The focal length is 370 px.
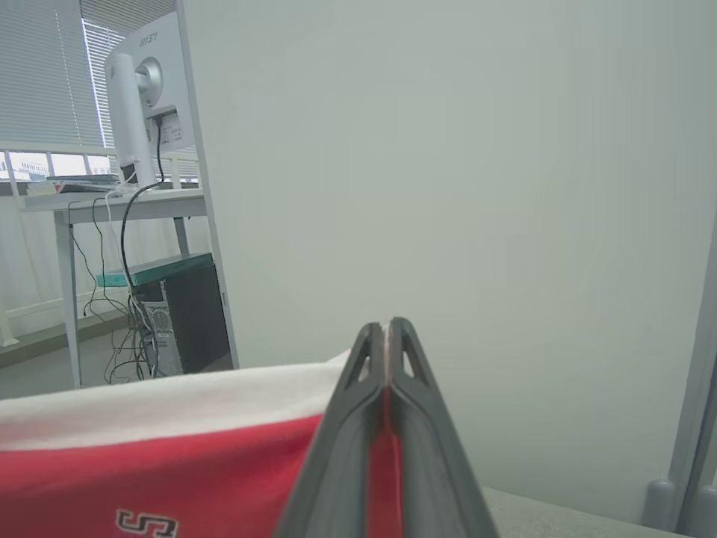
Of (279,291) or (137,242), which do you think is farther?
(137,242)

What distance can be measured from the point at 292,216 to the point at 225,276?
261 millimetres

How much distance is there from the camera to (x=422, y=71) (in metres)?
0.595

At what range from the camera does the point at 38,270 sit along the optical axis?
7.028ft

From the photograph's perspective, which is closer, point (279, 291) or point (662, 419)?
point (662, 419)

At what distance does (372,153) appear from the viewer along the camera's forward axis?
0.667 m

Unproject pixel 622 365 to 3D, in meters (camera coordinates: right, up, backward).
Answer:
(0.406, -0.147, -0.529)

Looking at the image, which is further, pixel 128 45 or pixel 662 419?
pixel 128 45

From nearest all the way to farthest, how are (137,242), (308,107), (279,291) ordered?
(308,107) → (279,291) → (137,242)

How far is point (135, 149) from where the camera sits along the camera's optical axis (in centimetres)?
110.4

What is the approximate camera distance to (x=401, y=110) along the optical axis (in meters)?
0.627

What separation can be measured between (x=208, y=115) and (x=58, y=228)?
0.974 meters

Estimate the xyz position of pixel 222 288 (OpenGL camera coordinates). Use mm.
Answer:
(-336, -51, -931)

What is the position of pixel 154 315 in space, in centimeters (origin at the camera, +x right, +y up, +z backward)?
(-80.7, -18.8, -149.9)

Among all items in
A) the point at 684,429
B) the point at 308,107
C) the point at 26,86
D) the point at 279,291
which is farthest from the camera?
the point at 26,86

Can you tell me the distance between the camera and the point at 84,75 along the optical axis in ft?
7.525

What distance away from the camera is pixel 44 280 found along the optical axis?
2.166 m

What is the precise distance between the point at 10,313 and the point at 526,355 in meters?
2.541

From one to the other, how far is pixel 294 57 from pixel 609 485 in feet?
3.056

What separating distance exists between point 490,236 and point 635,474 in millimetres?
461

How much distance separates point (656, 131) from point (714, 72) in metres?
0.085

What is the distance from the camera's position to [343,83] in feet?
2.184

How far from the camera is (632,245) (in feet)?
1.638
